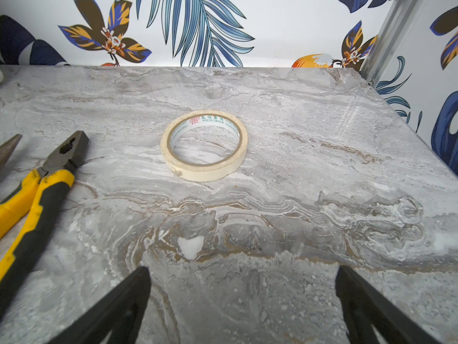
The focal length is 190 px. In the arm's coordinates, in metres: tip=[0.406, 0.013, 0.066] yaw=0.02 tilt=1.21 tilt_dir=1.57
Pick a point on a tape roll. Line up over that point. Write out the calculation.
Tape roll: at (195, 172)
Spot straight below the gripper: (241, 303)
Offset right in the image ≈ -0.049 m
Offset up in the image ≈ 0.099 m
Image right, in the arm's axes = (cos(yaw), sin(yaw)) = (cos(0.02), sin(0.02)) = (1.000, 0.020)
Image up, in the arm's axes = (-sin(yaw), cos(yaw)) = (-0.020, 1.000)
Move = offset right · image right + offset up · image up = -0.049 · (1.000, 0.020) + 0.099 · (-0.020, 1.000) = (-0.051, 0.098) m
New position = tip + move = (0.406, 0.013) + (-0.051, 0.098) = (0.355, 0.111) m
Distance to move = √((-0.051)² + 0.098²) = 0.110 m
Already lined up (within 0.02 m)? 0.110 ≥ 0.02, so no
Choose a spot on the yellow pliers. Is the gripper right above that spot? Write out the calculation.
Yellow pliers: at (37, 197)
Spot straight below the gripper: (241, 303)
Offset right in the image ≈ -0.176 m
Offset up in the image ≈ 0.065 m
Image right, in the arm's axes = (cos(yaw), sin(yaw)) = (cos(0.02), sin(0.02)) = (1.000, 0.020)
Image up, in the arm's axes = (-sin(yaw), cos(yaw)) = (-0.020, 1.000)
Move = offset right · image right + offset up · image up = -0.176 · (1.000, 0.020) + 0.065 · (-0.020, 1.000) = (-0.177, 0.061) m
New position = tip + move = (0.406, 0.013) + (-0.177, 0.061) = (0.229, 0.074) m
Distance to move = √((-0.177)² + 0.061²) = 0.187 m
Lined up (within 0.02 m)? 0.187 ≥ 0.02, so no
